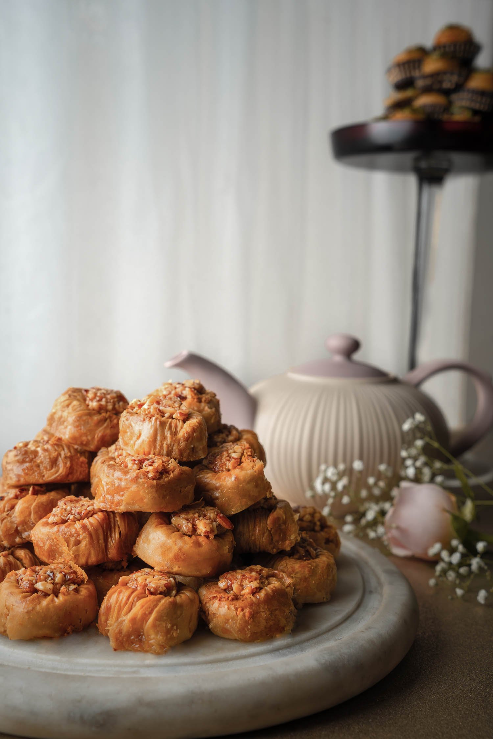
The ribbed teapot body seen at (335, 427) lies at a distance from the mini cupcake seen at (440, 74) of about 34.2cm.
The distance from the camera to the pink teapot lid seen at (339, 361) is 72.7cm.
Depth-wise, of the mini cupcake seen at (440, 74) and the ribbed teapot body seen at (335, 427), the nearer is the ribbed teapot body.
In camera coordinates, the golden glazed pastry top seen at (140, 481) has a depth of 47.7cm.
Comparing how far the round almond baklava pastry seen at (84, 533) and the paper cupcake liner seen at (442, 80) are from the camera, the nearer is the round almond baklava pastry.
